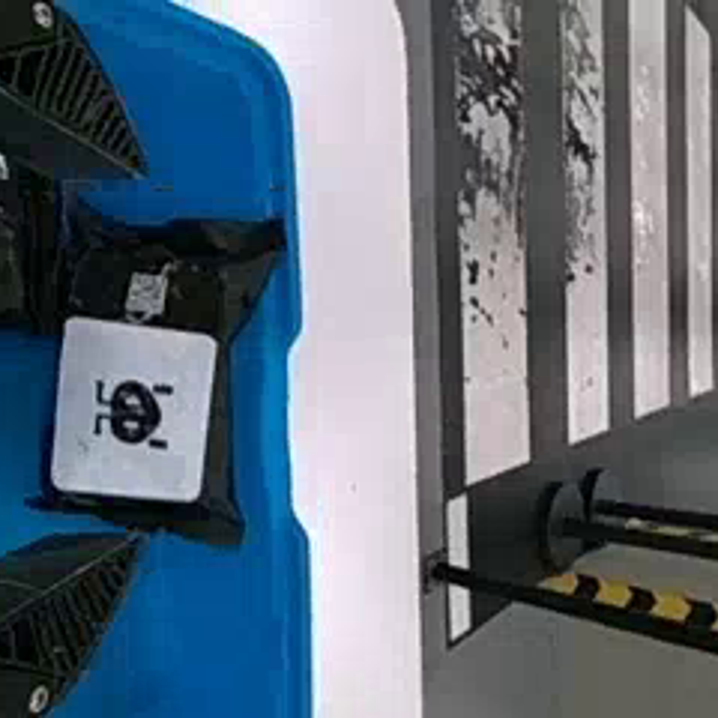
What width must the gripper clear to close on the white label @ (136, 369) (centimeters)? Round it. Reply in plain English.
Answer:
Just about 5 cm.
